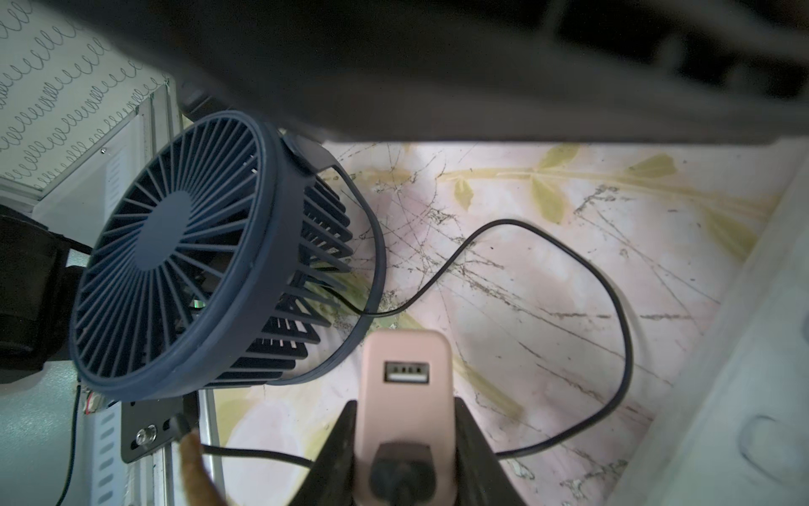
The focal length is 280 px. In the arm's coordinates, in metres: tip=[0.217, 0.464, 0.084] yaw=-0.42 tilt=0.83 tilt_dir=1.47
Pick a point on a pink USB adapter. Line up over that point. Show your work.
Pink USB adapter: at (405, 350)
Where the gripper would land: (401, 411)
Gap right in the image ≈ 0.007 m
Gap up in the image ≈ 0.018 m
Image right, in the arm's axes = (cos(yaw), sin(yaw)) = (cos(-0.42), sin(-0.42)) = (0.913, -0.408)
Image up, in the arm's axes = (-sin(yaw), cos(yaw)) = (0.408, 0.913)
Move = gap right × image right + gap up × image up = 0.007 × (0.913, -0.408) + 0.018 × (0.408, 0.913) = (0.014, 0.014) m
New position = tip + move = (0.217, 0.464) + (0.014, 0.014) = (0.231, 0.478) m
Length of the move = √(0.014² + 0.014²) = 0.01980 m
Lined up to begin with (within 0.02 m)? 0.01980 < 0.02, so yes
